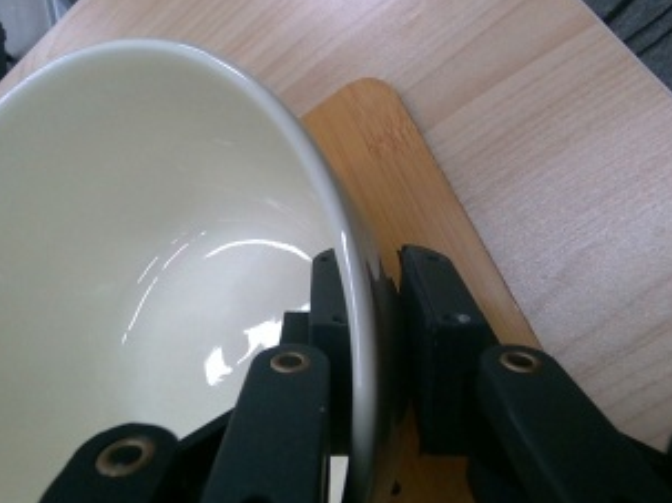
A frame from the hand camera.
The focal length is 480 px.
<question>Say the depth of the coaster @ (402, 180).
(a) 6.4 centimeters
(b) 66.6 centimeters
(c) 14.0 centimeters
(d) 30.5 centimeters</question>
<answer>(c)</answer>
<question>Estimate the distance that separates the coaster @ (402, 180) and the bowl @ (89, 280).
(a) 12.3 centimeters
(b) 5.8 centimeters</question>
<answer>(a)</answer>
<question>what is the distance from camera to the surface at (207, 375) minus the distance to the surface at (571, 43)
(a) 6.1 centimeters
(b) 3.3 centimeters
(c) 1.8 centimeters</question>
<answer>(b)</answer>
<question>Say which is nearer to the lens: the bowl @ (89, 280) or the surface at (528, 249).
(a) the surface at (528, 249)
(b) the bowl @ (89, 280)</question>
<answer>(a)</answer>
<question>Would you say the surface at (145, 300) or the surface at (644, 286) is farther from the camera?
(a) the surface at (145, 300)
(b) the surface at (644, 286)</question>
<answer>(a)</answer>
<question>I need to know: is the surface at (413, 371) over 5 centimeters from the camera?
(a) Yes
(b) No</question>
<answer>(a)</answer>
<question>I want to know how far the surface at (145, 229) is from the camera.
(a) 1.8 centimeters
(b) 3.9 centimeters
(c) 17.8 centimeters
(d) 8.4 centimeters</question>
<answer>(c)</answer>
